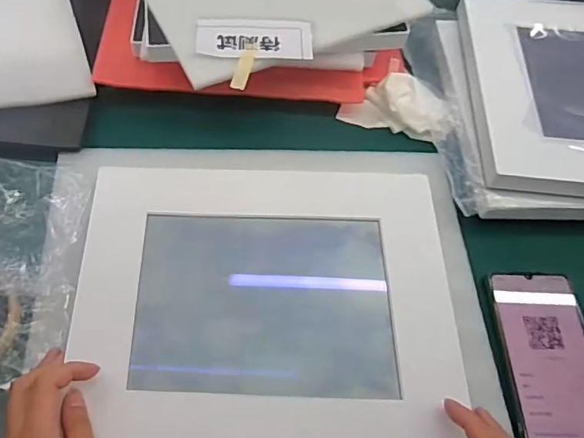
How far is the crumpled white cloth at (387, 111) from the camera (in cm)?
53.6
